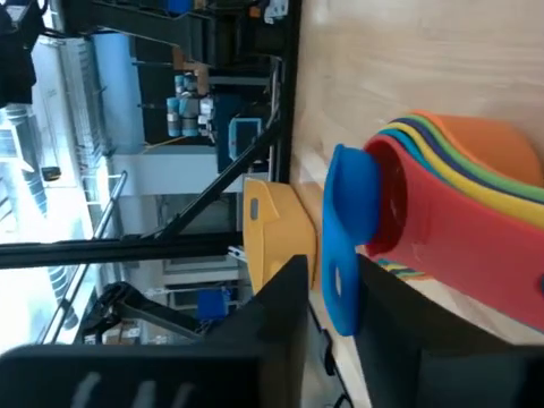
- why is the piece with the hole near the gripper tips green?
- It's not green, the piece by the gripper tips is blue.
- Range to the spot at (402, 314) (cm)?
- 7 cm.
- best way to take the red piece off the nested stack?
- Pull it away slowly, keeping the others steady.
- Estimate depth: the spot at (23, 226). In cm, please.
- 393 cm.
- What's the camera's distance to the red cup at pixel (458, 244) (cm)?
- 13 cm.
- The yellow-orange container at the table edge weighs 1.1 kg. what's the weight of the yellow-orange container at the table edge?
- 1.1 kg
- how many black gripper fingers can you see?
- There are two black gripper fingers in view.
